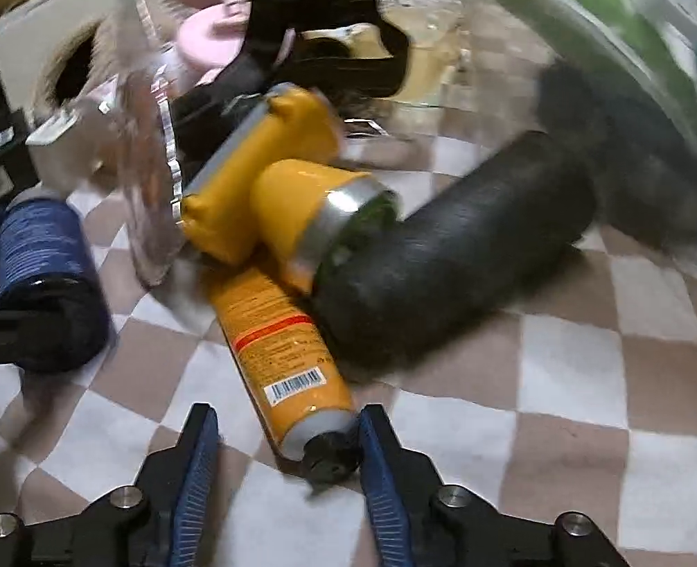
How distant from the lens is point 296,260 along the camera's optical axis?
0.439ft

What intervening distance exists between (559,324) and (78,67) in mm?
383

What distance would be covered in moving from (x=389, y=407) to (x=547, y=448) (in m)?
0.051

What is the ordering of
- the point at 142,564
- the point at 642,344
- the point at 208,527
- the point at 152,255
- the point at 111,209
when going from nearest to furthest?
the point at 142,564 → the point at 208,527 → the point at 642,344 → the point at 152,255 → the point at 111,209

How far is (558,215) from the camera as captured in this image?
134 mm

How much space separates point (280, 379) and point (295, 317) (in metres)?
0.026

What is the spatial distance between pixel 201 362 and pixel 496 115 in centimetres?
16.4

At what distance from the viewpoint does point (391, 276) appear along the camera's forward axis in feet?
0.413

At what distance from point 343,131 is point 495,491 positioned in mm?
193

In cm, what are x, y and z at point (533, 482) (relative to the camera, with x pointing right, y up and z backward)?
(5.4, -5.5, -10.4)

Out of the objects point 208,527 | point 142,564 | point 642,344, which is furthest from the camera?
point 642,344

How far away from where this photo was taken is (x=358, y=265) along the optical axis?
0.129 metres

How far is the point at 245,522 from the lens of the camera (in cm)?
10.6

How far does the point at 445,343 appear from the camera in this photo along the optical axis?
138 millimetres

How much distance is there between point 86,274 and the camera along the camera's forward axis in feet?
0.449

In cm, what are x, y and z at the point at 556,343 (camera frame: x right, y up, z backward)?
(7.1, -1.9, -13.2)

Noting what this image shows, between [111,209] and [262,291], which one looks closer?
[262,291]

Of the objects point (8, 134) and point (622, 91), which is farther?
point (8, 134)

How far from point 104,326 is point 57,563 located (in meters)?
0.111

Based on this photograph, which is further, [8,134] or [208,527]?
[8,134]

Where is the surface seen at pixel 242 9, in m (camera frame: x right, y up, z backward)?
(-0.055, 0.160, -0.205)

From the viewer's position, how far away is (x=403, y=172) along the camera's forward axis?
204 millimetres

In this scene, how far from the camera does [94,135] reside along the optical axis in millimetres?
230
